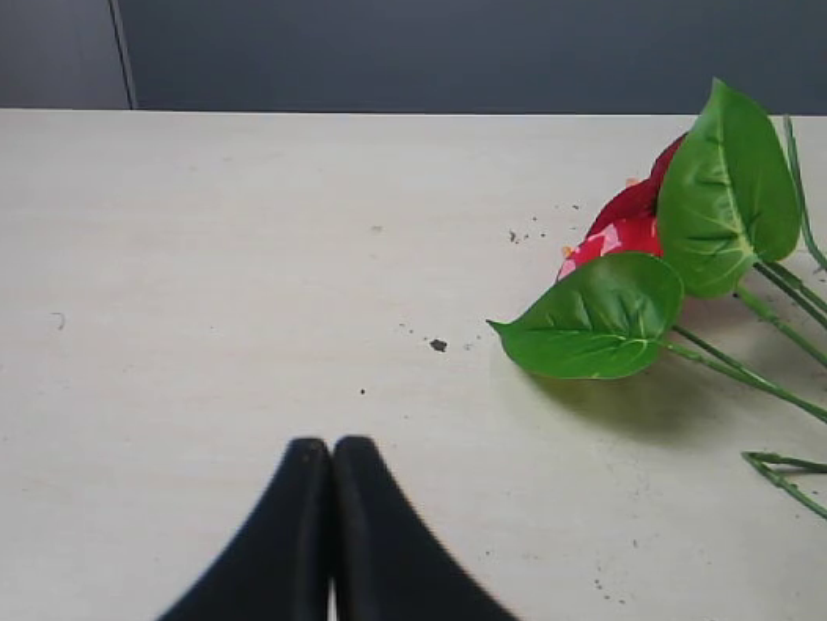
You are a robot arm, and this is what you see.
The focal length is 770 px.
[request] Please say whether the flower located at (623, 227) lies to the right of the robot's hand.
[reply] yes
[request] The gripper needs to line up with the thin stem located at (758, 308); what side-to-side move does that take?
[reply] right: 21.2 cm
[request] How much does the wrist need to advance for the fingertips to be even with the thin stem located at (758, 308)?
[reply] 25.3 cm
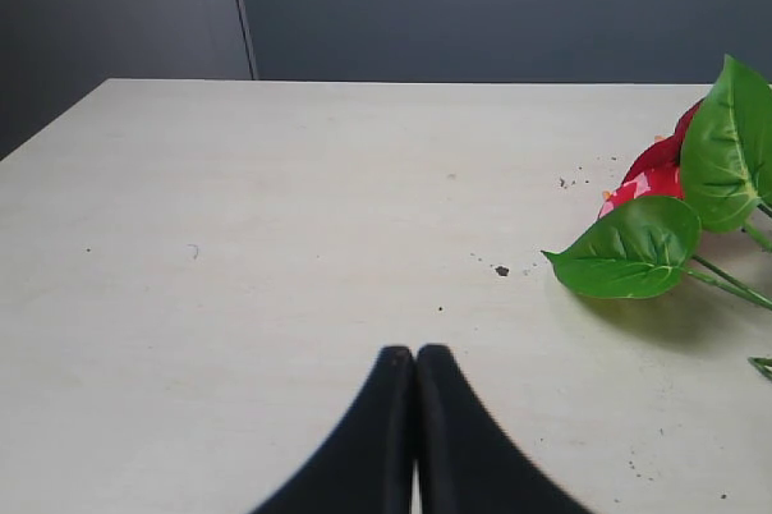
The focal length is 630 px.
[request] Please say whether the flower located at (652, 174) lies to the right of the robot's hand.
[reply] yes
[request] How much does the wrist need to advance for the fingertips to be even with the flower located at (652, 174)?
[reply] 27.1 cm
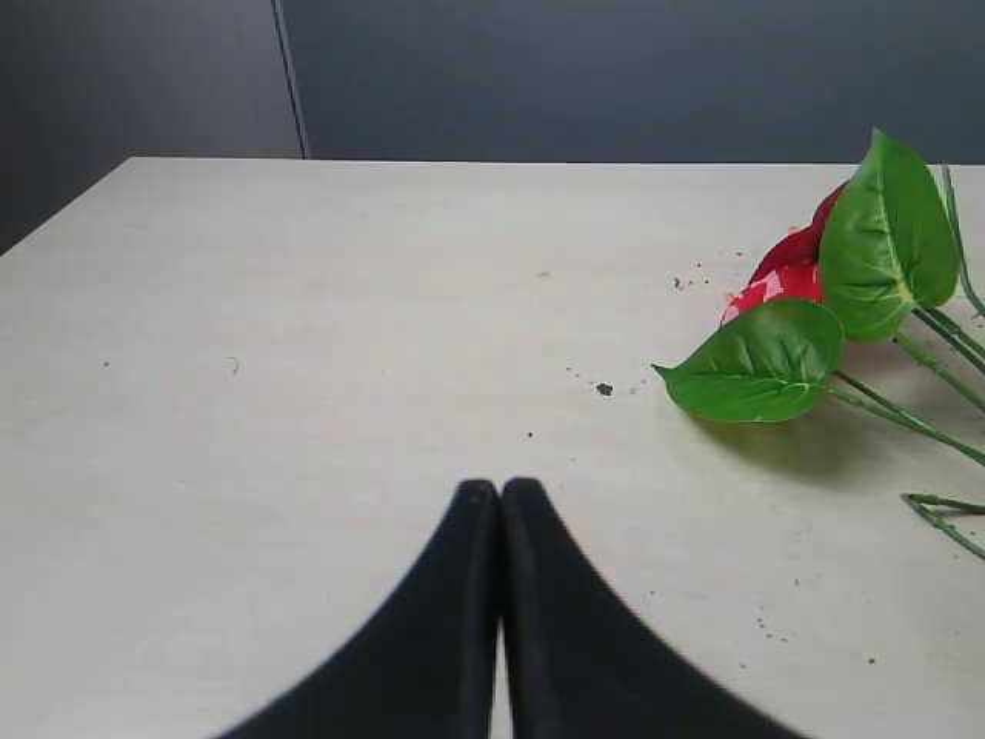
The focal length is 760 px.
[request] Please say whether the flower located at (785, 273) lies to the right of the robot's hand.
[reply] yes
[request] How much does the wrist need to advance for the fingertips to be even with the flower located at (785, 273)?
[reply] 26.9 cm
